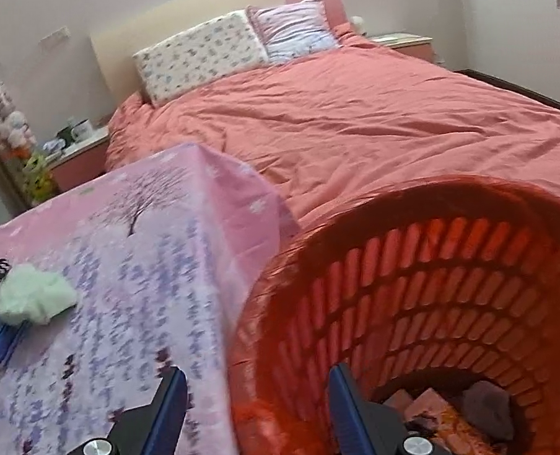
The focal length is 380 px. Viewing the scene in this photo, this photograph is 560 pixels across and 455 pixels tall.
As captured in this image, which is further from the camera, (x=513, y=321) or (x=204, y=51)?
(x=204, y=51)

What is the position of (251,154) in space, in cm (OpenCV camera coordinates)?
(-7.7, -20.4, 105.1)

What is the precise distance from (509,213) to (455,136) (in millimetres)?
721

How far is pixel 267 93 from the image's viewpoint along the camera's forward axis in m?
1.571

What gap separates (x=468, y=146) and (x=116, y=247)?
81.2cm

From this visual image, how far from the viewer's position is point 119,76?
76.89 inches

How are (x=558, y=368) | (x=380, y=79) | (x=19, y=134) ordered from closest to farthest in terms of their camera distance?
(x=558, y=368)
(x=380, y=79)
(x=19, y=134)

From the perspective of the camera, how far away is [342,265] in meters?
0.287

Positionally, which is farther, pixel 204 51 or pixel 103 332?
pixel 204 51

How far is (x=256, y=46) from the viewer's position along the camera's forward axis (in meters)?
1.955

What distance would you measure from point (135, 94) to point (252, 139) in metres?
1.167

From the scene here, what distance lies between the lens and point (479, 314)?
324 mm

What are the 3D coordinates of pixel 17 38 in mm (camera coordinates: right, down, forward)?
(-1521, -1205, 1684)

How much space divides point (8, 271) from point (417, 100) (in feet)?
3.911

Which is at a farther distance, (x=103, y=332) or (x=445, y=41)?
(x=445, y=41)

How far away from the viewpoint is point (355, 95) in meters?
1.300

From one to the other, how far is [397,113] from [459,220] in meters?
0.889

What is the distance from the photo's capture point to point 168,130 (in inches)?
58.06

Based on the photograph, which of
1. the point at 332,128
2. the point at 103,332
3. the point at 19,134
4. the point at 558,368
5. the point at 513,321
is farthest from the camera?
the point at 19,134

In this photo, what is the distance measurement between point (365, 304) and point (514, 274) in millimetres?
136

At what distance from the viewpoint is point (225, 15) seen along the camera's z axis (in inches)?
76.88

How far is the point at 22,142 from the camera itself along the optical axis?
184.3 cm

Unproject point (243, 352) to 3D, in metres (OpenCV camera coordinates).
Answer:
(-0.020, 0.067, 0.197)
